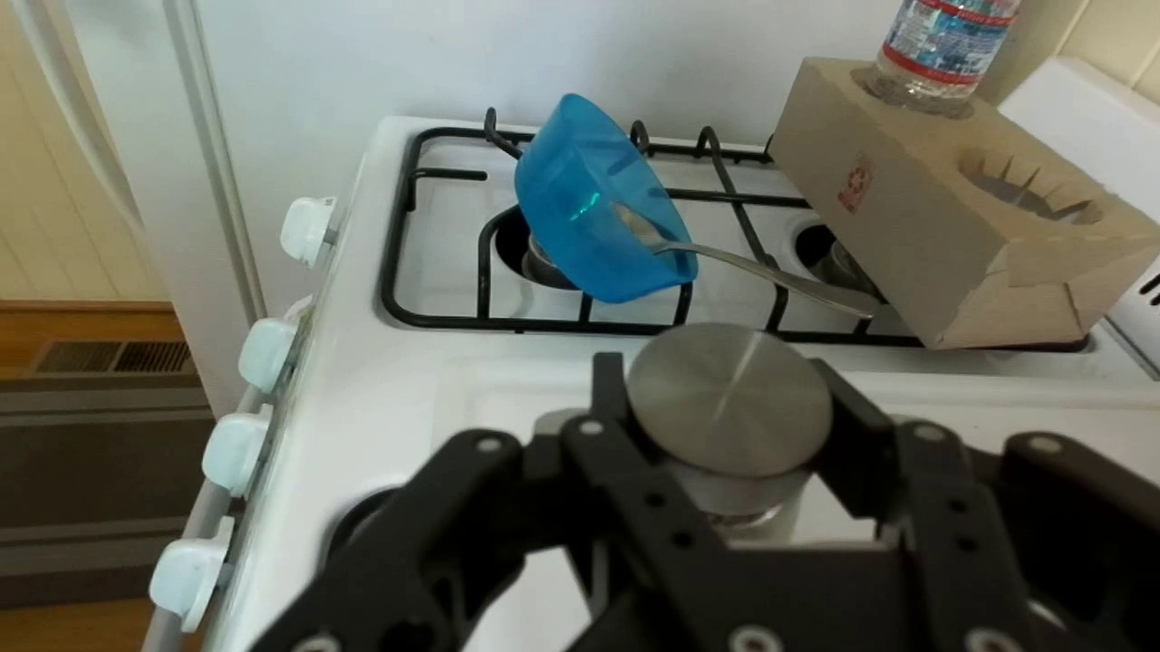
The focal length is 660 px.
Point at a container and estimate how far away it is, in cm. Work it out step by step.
Location: (729, 397)
Edges: (661, 335), (802, 486)
Size in the image = √((802 - 661)² + (486 - 335)²) = 207 px
True size ≈ 4.7 cm
Depth = focal length × true size / size in the image = 660 × 4.7 / 207 = 15.0 cm
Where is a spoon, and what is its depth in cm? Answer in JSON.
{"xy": [780, 275], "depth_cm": 38.6}
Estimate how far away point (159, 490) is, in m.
1.37
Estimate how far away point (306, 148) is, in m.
0.60
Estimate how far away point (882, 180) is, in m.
0.39
